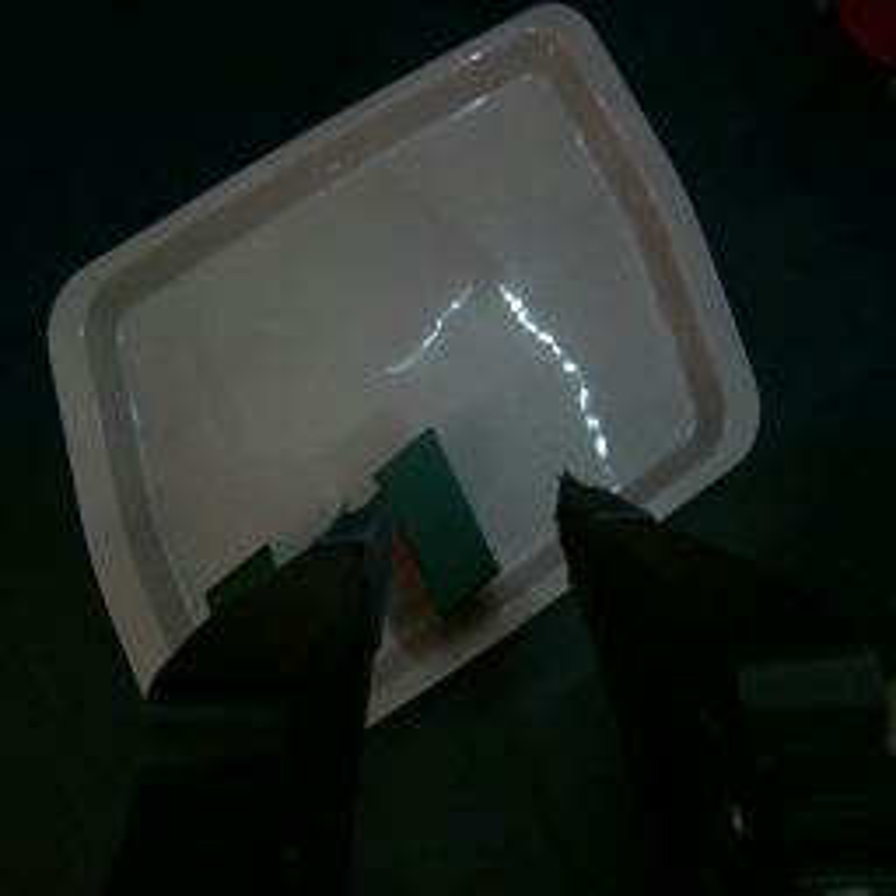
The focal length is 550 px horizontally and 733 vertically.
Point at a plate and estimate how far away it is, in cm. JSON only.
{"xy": [246, 299], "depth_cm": 19.6}
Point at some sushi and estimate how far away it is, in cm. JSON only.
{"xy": [435, 526], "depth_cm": 15.1}
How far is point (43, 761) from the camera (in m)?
0.170
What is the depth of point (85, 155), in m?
0.206
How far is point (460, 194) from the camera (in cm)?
20.5
